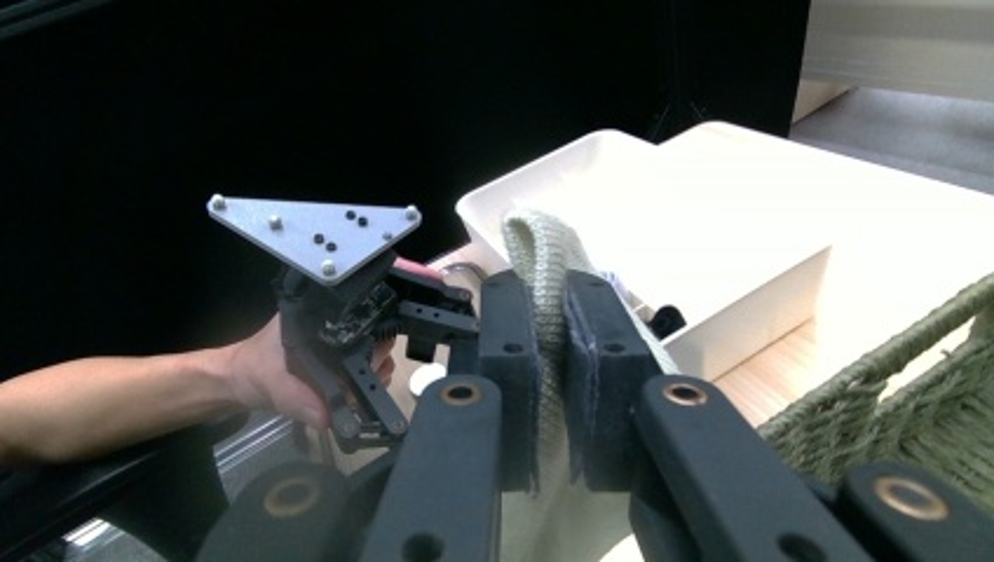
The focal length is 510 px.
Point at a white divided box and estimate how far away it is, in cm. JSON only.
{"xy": [702, 244], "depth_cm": 45.8}
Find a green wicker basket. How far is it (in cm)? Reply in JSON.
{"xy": [922, 427], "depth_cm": 28.6}
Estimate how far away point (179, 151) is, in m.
1.050
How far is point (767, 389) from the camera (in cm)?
34.7
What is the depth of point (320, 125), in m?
1.154
